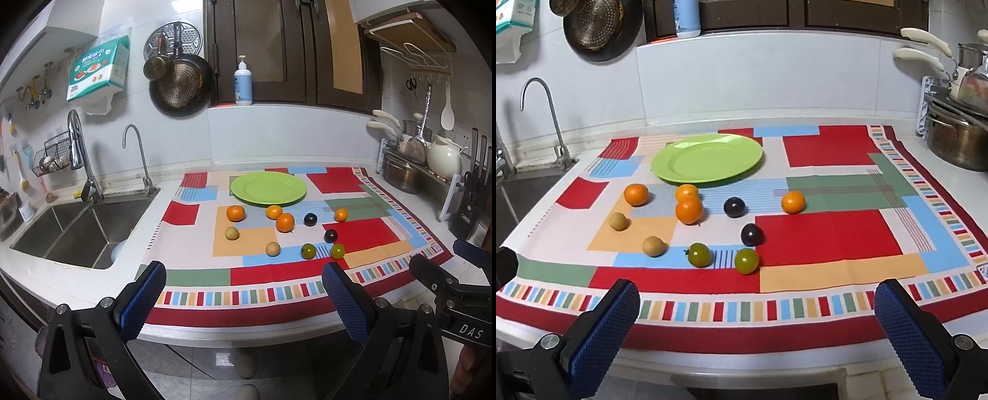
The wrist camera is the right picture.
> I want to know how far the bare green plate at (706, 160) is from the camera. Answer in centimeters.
56.5 cm
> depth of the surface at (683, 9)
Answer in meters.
0.537 m
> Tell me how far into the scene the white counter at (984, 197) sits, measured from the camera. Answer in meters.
0.394 m
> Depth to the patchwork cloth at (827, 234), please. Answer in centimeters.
36.1 cm
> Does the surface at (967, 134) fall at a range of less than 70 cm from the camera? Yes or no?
yes
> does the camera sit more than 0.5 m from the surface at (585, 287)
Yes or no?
no
